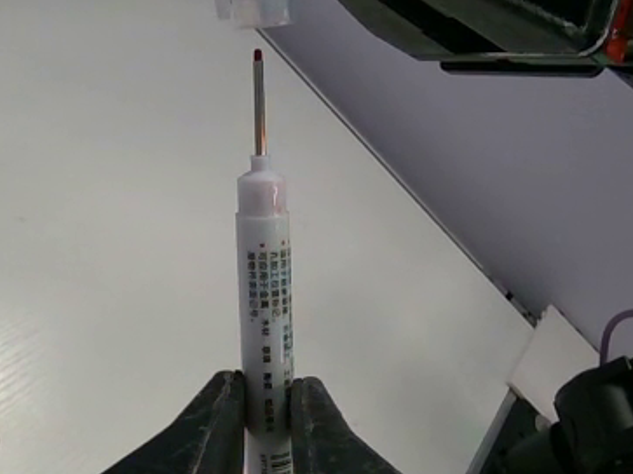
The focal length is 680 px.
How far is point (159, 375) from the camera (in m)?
0.432
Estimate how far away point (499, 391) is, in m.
0.650
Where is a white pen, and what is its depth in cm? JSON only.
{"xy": [260, 220], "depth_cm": 13.7}
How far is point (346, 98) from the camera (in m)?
0.829
